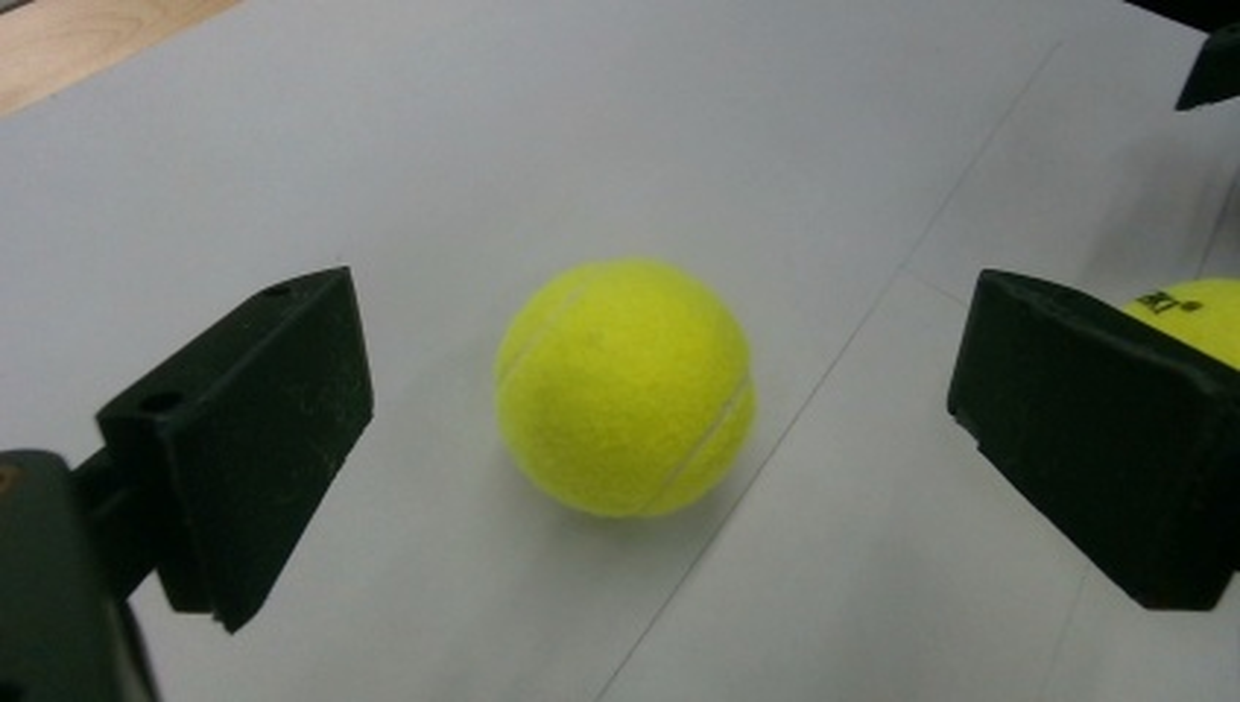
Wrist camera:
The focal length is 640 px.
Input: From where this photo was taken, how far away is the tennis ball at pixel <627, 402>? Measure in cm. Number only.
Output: 13.5
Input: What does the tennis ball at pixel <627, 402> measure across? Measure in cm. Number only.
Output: 6.0
